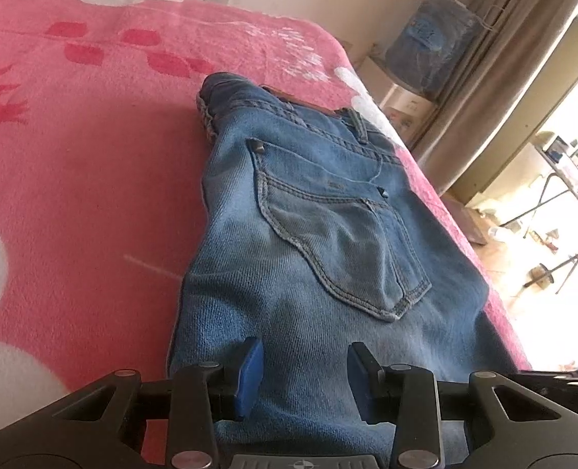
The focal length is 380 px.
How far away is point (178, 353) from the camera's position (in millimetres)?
141

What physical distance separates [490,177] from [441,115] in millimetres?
431

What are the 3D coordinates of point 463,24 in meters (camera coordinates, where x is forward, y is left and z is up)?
(1.090, -0.593, 0.741)

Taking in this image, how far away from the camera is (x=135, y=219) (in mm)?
201

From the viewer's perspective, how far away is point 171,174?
236 millimetres

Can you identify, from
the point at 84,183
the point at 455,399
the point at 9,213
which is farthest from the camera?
the point at 84,183

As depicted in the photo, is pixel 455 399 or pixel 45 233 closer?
pixel 455 399

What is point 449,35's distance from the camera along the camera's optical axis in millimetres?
1129

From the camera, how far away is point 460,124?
4.249ft

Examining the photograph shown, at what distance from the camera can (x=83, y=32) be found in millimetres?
322

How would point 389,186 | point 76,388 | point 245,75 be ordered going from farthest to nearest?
1. point 245,75
2. point 389,186
3. point 76,388

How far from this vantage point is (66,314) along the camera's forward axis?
148 millimetres

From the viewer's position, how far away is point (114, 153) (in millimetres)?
228

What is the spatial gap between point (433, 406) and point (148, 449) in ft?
0.35

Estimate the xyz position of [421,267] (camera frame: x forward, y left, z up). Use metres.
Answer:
(0.246, -0.088, -0.021)

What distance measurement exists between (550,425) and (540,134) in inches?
66.98

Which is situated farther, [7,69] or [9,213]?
[7,69]

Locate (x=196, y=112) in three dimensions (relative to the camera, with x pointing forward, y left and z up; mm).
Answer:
(297, 75, 100)

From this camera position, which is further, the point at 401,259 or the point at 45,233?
the point at 401,259

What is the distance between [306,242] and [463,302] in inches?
4.99

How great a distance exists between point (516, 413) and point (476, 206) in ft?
5.86

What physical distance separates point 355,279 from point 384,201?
0.10 meters

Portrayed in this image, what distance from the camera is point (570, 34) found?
44.26 inches
